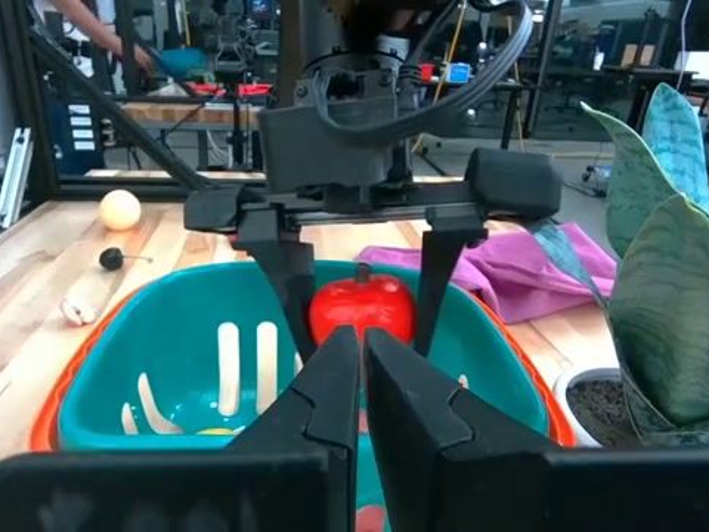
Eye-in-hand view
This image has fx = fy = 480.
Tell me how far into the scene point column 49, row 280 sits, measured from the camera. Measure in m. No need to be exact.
Its depth is about 0.48 metres.
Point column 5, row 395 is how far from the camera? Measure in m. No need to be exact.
It's 0.32 metres away.
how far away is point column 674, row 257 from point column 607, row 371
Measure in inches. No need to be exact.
About 7 inches apart.
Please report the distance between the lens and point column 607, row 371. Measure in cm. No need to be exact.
About 29 centimetres.
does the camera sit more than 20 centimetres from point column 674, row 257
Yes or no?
No.
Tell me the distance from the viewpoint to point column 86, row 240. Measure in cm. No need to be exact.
Roughly 57 centimetres.
